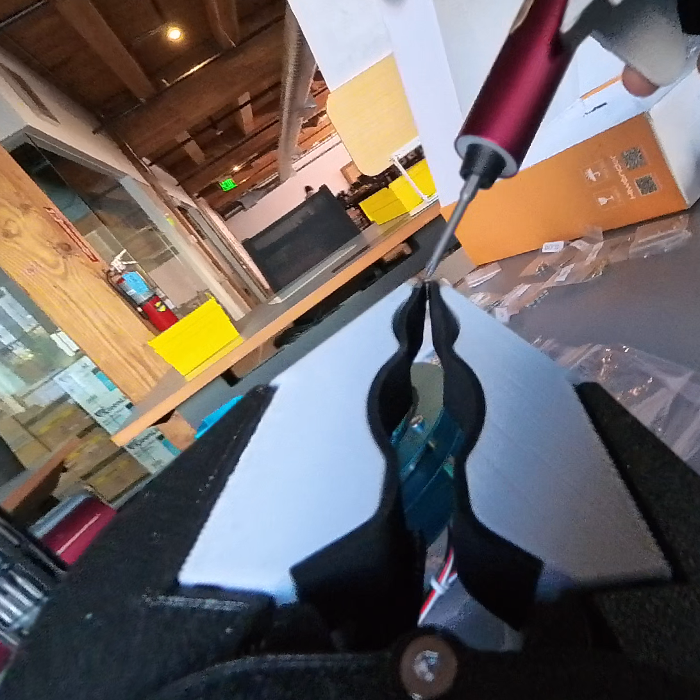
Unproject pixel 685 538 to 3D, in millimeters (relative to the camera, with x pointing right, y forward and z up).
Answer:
(45, 62, -25)

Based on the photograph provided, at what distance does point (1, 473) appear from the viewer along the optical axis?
7.772 ft

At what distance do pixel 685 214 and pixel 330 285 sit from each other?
103.4 cm

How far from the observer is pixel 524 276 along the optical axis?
1.579 ft

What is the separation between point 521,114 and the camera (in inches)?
5.35

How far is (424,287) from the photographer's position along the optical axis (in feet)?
0.428

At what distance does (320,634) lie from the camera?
6.0 cm

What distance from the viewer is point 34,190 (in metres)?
2.611

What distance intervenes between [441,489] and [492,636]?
5.7cm

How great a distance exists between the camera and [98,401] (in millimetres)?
4261

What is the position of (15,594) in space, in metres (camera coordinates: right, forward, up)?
(-0.219, 0.400, -0.164)

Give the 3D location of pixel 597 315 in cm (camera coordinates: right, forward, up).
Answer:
(17.2, 33.0, 2.4)

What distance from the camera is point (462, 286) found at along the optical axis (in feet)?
1.940

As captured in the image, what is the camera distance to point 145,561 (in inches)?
2.82
